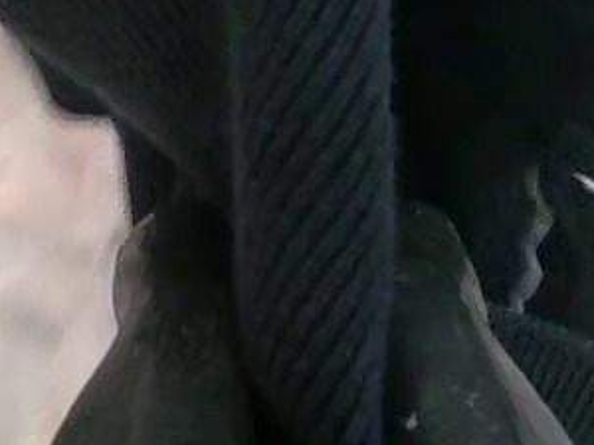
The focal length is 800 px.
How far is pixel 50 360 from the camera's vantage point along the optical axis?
2.421ft

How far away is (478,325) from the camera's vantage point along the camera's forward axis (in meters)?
0.066

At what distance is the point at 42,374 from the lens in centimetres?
73.2

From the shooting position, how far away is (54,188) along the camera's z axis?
810mm

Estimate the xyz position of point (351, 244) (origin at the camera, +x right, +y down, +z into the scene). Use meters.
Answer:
(0.004, 0.002, 0.059)

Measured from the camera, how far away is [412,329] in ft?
0.209

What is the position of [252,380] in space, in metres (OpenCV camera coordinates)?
(-0.003, 0.012, 0.060)

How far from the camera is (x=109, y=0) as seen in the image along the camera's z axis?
0.069 metres

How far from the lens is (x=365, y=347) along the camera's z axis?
5.9 cm

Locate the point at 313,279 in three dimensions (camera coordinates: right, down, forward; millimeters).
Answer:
(1, 4, 59)

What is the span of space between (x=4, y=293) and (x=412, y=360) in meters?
0.763

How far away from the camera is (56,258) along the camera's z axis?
0.778 meters

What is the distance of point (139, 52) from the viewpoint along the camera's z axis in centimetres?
7.2
